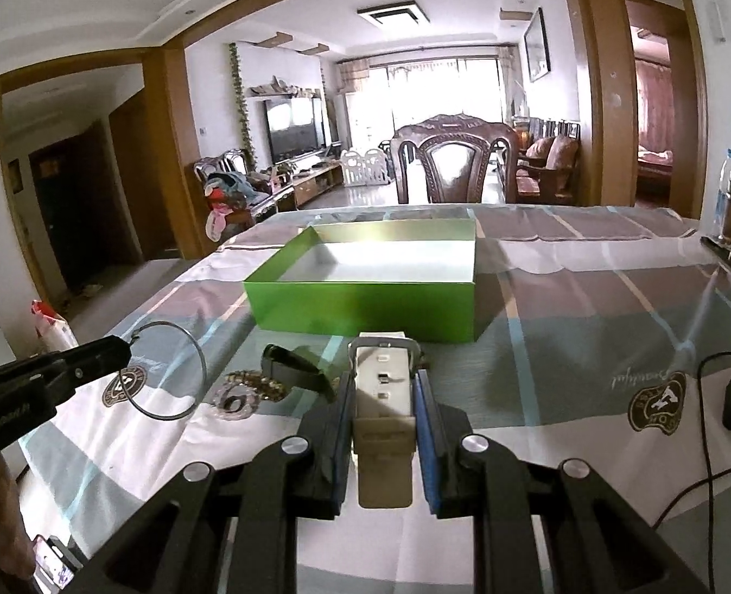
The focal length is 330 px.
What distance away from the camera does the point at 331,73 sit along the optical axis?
5.152 meters

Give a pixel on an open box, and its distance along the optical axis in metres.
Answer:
(364, 308), 0.358 metres

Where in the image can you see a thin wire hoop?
[171, 370]

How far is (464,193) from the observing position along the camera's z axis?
1055 millimetres

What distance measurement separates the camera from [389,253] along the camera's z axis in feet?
1.743

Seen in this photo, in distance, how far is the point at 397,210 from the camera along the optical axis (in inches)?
32.24

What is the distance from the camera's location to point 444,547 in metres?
0.168

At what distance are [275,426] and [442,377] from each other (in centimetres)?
16.4

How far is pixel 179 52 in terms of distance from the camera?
7.545ft

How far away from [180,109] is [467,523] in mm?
3668

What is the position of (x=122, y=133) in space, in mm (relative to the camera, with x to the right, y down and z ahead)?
(-2921, -1913, 2832)

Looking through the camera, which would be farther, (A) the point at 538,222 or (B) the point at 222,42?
(B) the point at 222,42

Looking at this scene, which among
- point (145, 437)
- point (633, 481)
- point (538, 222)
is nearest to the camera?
point (633, 481)

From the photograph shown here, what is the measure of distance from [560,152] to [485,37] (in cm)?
374.8

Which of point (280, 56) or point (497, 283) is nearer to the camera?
point (497, 283)

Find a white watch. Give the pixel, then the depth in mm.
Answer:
(383, 384), 110 mm

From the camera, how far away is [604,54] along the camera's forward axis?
126.1cm

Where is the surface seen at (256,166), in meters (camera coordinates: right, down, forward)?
(-1.397, -1.649, 3.872)

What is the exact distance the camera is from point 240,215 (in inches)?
118.57

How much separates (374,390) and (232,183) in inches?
132.42
